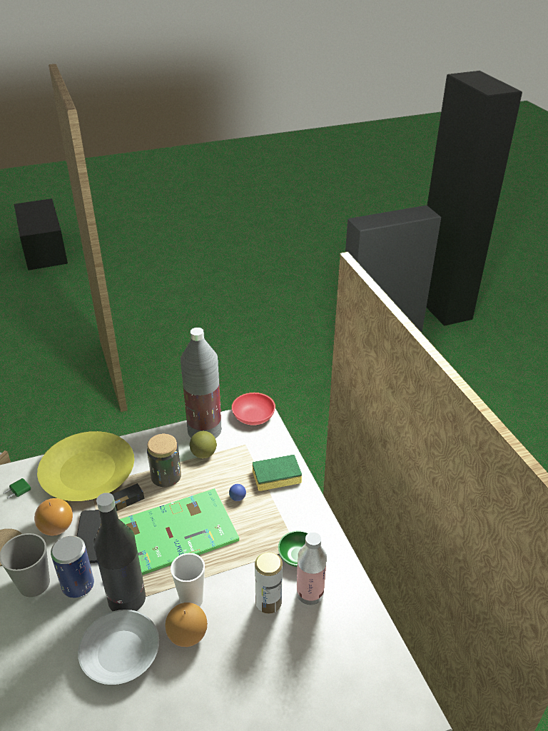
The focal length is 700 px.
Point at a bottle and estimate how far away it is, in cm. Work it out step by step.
Location: (118, 559)
Edge pixels: (96, 556), (136, 548)
Span in the image = sqrt((136 - 96)^2 + (556 - 548)^2) = 41 px
Physical span ≈ 7.3 cm
Depth = focal length * physical span / span in the image = 700 * 7.3 / 41 = 124.6 cm
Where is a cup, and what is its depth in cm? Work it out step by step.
Location: (188, 572)
Edge pixels: (187, 553), (187, 602)
Span in the image = 602 - 553 = 49 px
Physical span ≈ 9.3 cm
Depth = focal length * physical span / span in the image = 700 * 9.3 / 49 = 132.9 cm
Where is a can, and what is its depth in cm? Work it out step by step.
Location: (268, 582)
Edge pixels: (255, 583), (282, 583)
Span in the image = 282 - 255 = 27 px
Physical span ≈ 5.2 cm
Depth = focal length * physical span / span in the image = 700 * 5.2 / 27 = 134.8 cm
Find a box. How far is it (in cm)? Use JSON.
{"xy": [128, 497], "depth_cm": 159.4}
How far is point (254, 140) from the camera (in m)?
5.898
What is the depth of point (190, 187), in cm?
517.4
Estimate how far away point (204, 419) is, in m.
1.724
